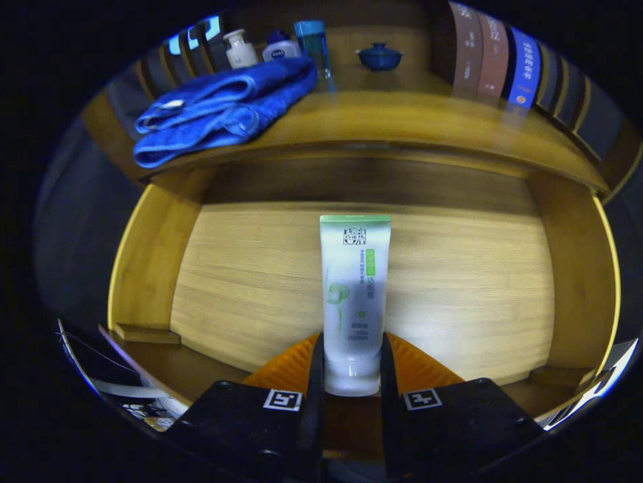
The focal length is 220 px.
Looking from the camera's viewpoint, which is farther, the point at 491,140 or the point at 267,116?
the point at 267,116

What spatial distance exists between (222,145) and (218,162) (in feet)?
0.053

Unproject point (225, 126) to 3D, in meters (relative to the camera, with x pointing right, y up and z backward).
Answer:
(-0.071, 0.092, -0.123)

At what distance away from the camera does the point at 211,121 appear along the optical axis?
0.127m

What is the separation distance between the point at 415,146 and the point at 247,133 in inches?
4.36

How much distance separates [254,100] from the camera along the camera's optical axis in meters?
0.128

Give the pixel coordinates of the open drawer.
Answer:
(457, 282)

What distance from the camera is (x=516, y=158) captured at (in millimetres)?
90

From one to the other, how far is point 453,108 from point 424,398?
22.5cm

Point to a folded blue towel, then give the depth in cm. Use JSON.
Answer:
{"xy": [222, 107], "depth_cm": 12.1}

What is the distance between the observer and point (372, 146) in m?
0.118

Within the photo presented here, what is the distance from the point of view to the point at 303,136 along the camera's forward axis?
0.435ft

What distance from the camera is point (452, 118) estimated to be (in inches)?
4.74

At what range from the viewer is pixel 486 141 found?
10.1cm

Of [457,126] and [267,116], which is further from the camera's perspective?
[267,116]

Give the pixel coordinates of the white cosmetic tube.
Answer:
(353, 288)

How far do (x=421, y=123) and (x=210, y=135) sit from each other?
6.21 inches

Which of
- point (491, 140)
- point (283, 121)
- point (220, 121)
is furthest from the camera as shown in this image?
point (283, 121)

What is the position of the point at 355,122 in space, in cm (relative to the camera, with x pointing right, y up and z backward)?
(2.1, 9.6, -13.2)

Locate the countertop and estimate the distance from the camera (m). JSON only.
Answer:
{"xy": [403, 114], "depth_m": 0.130}

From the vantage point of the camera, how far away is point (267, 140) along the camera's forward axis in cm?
14.0
